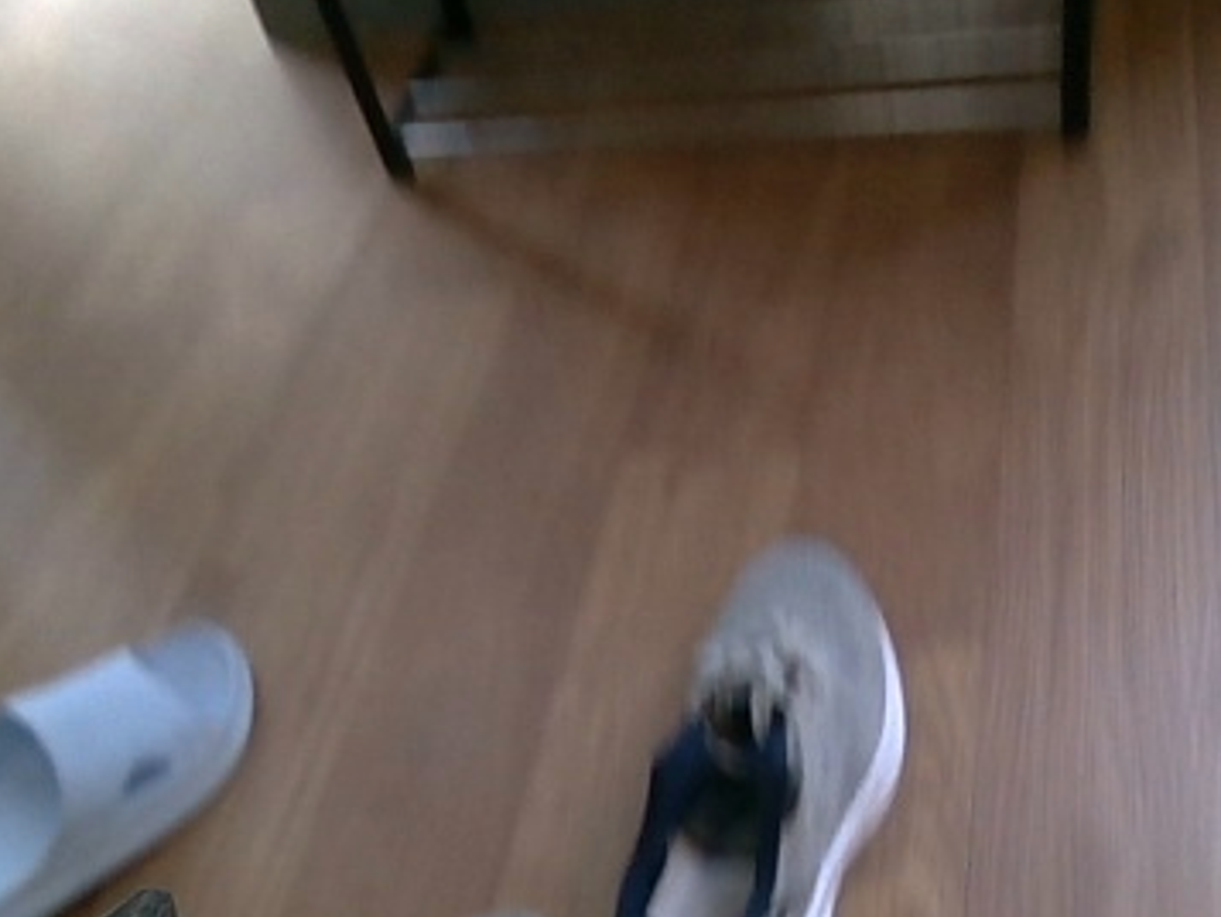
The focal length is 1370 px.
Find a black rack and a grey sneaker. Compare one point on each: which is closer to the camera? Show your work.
Black rack: at (884, 49), depth ~ 98.6 cm
Grey sneaker: at (784, 761), depth ~ 54.2 cm
Depths: 54.2 < 98.6
Answer: grey sneaker
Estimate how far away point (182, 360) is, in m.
0.927
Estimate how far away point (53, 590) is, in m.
0.812
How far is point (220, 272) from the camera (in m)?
0.991
